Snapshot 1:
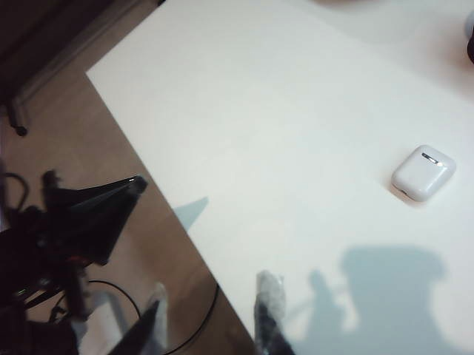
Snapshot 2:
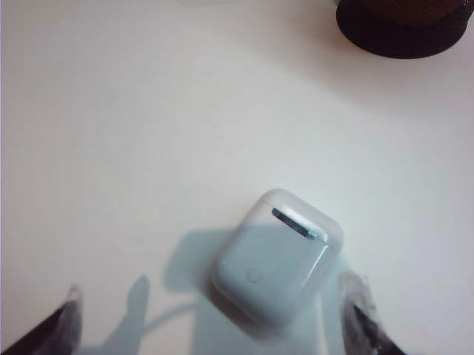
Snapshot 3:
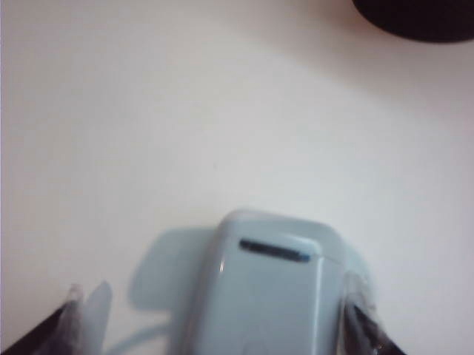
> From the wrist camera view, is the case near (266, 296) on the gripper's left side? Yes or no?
No
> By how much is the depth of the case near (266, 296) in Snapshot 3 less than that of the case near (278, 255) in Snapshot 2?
1.8 in
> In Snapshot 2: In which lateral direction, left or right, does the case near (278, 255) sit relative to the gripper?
Right
